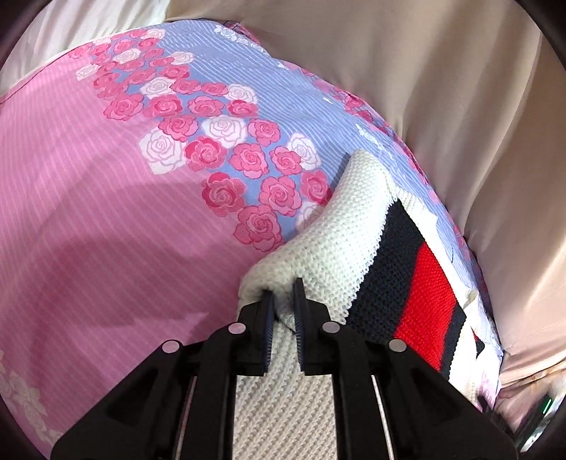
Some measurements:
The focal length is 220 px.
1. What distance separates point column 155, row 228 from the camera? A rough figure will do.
About 4 inches.
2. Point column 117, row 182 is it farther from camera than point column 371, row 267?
No.
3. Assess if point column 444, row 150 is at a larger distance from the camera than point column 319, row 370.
Yes.
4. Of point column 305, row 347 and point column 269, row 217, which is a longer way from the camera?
Point column 269, row 217.
